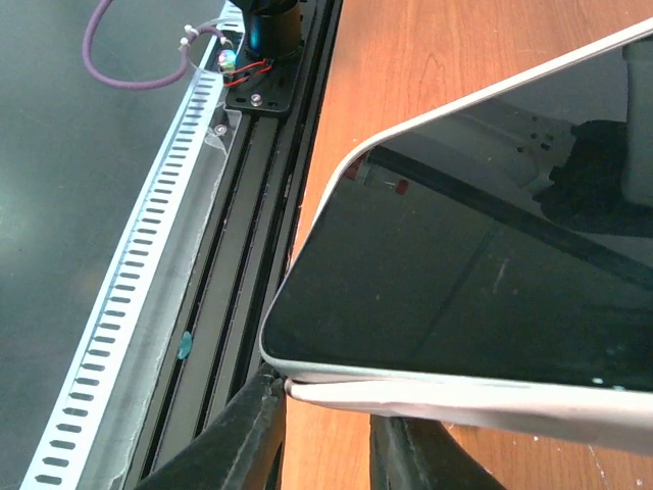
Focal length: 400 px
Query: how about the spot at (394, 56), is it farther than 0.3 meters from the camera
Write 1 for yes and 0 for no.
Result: 1
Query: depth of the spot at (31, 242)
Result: About 0.359 meters.
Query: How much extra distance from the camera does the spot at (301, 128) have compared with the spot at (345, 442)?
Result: About 0.141 meters.
